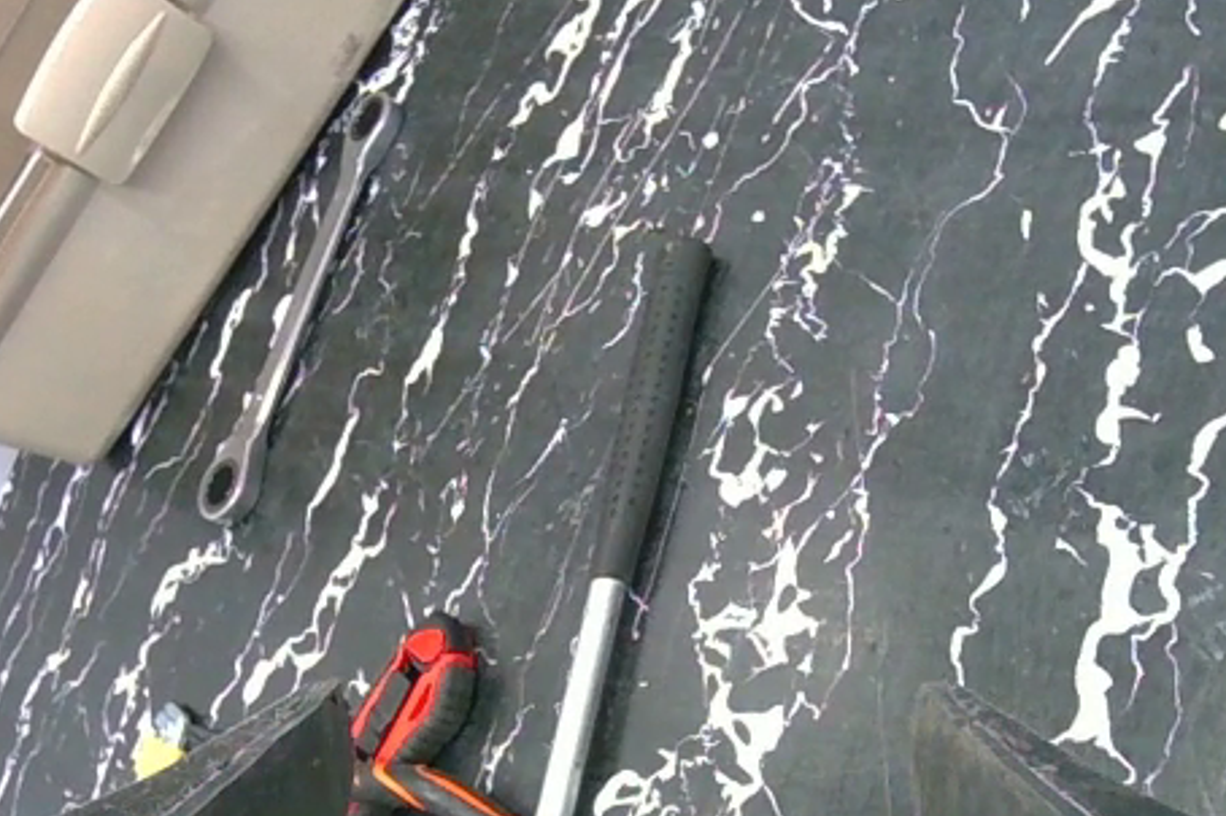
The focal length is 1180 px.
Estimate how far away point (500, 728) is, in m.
0.419
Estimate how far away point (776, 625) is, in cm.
36.1
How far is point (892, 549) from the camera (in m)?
0.344
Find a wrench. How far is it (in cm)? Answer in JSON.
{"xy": [374, 122], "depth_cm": 58.2}
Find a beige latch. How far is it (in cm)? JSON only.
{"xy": [120, 68], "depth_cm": 52.9}
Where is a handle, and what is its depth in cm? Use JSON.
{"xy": [676, 258], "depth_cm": 41.7}
